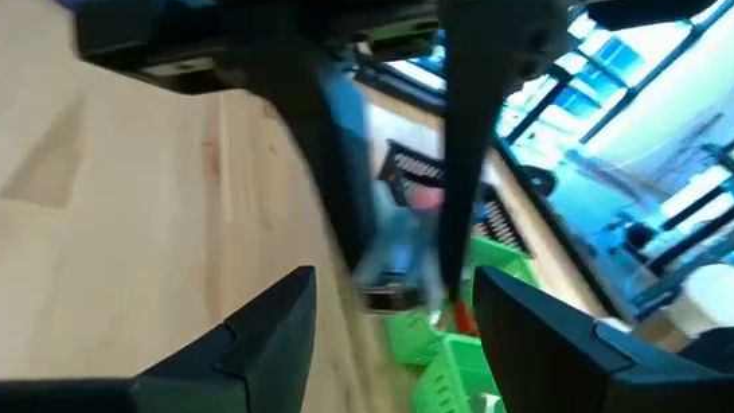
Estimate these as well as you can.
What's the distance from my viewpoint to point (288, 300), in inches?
about 3 inches
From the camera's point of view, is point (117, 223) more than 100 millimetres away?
yes
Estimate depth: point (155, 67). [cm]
about 13 centimetres
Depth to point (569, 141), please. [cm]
about 398 centimetres
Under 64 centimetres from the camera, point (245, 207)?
yes
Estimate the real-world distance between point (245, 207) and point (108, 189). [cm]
about 9 centimetres
